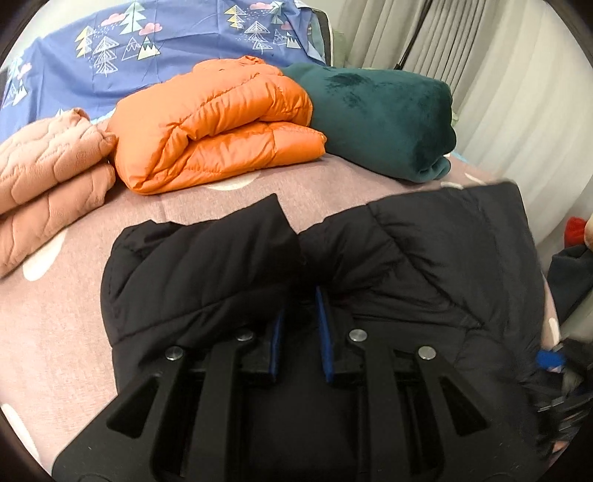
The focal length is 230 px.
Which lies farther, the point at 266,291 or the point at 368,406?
the point at 266,291

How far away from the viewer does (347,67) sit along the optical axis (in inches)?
41.89

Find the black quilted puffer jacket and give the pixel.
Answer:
[426, 259]

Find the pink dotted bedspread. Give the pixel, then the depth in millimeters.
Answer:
(229, 196), 178 millimeters

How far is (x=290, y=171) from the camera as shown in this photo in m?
0.218

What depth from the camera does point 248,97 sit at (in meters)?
0.186

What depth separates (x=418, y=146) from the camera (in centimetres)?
20.2

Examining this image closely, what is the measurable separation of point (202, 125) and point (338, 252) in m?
0.150

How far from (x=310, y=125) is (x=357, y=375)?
279 millimetres

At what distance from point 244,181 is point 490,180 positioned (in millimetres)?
583

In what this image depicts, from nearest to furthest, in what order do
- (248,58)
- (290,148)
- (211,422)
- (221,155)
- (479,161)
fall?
(211,422) → (221,155) → (290,148) → (248,58) → (479,161)

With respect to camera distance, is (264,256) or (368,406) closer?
(368,406)

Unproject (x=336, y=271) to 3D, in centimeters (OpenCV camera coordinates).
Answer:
(2.1, 2.0, 12.1)

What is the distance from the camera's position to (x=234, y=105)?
0.177 metres

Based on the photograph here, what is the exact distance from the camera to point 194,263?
0.242 ft

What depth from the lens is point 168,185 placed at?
16.6cm

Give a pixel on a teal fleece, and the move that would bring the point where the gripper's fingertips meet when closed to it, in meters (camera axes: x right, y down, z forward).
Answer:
[382, 118], offset (0.091, -0.160, 0.080)

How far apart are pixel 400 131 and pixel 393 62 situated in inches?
44.19

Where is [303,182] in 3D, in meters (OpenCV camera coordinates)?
(0.006, -0.050, 0.210)

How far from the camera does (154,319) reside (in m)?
0.063
